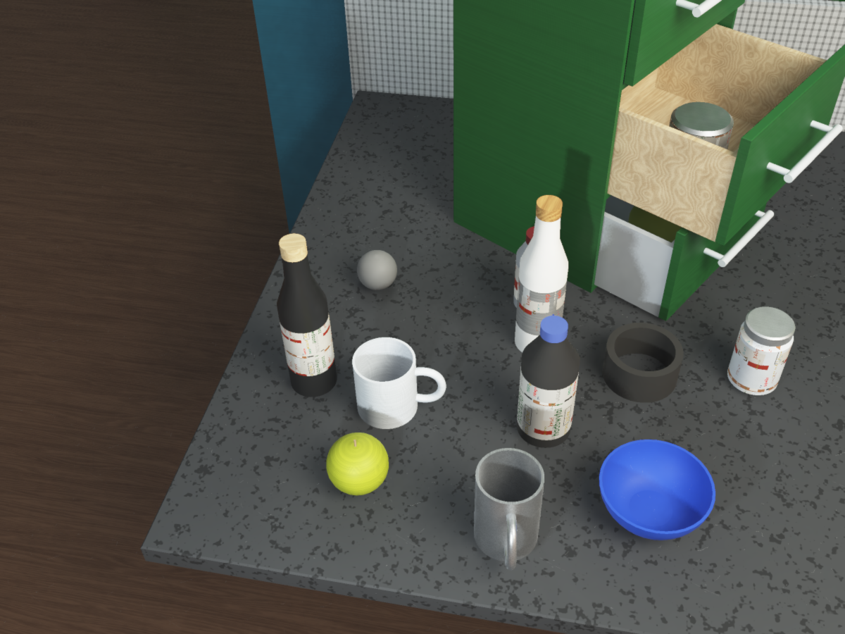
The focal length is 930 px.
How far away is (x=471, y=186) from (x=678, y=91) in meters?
0.333

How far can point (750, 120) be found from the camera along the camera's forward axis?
1.305m

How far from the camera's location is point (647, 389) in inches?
45.16

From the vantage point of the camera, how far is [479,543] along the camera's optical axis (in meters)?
1.016

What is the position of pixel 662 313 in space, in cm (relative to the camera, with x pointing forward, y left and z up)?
(125.3, -32.3, 0.4)

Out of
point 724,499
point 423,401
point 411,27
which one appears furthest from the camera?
point 411,27

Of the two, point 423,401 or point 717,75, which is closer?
point 423,401

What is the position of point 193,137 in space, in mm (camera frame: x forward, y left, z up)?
(3123, 768, 605)

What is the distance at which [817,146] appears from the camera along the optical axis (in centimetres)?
112.5

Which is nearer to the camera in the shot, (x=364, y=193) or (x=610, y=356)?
(x=610, y=356)

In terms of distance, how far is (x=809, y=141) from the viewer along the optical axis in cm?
120.2

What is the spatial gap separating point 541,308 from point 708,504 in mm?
309

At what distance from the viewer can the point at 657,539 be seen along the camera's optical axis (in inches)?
39.31

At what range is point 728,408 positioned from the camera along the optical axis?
115.5cm

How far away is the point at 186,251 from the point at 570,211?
169.1cm

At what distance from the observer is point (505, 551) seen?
98.6 centimetres

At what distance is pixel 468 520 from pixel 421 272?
16.77 inches
